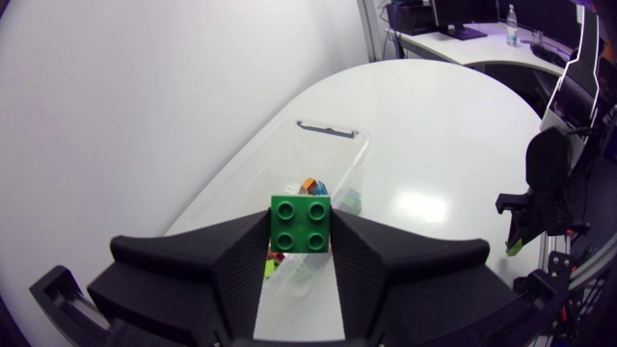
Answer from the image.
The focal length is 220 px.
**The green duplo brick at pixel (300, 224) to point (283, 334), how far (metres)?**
around 0.331 m

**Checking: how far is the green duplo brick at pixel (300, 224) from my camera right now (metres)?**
around 0.102 m

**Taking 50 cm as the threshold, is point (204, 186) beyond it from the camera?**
yep

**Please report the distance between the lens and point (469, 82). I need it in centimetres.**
around 60.0 cm

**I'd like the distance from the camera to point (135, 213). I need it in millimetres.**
around 471 mm

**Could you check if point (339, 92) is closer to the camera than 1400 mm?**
yep

